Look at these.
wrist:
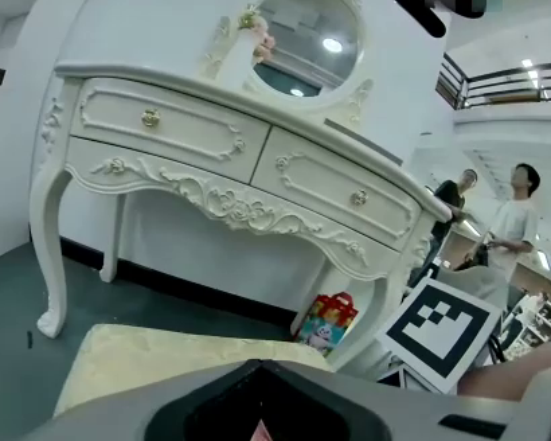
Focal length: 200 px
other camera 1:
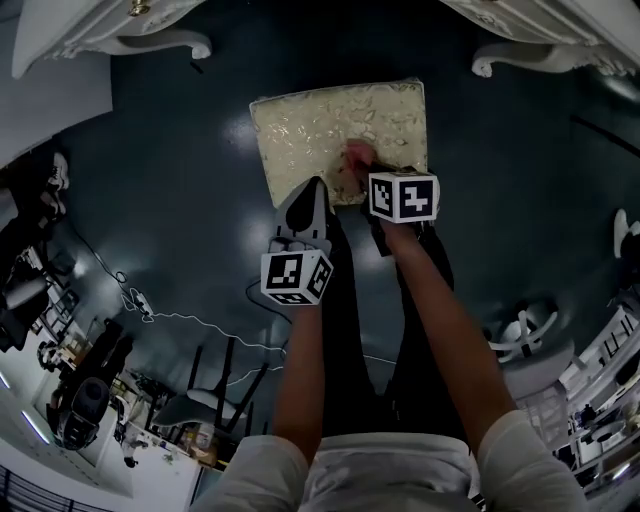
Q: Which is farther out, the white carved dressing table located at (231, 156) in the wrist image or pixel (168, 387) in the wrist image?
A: The white carved dressing table located at (231, 156) in the wrist image is deeper.
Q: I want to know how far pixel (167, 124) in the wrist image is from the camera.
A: It's 320 millimeters away.
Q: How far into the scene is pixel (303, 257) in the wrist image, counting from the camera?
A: Estimated at 888 millimeters.
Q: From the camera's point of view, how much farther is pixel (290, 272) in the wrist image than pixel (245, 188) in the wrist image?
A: Looks like 515 millimeters.
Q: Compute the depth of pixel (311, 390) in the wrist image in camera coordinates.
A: I'd estimate 63 millimeters.
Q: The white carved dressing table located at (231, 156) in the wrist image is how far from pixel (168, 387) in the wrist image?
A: approx 360 millimeters
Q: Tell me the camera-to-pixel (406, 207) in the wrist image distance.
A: Pixel (406, 207) in the wrist image sits about 405 millimeters away.
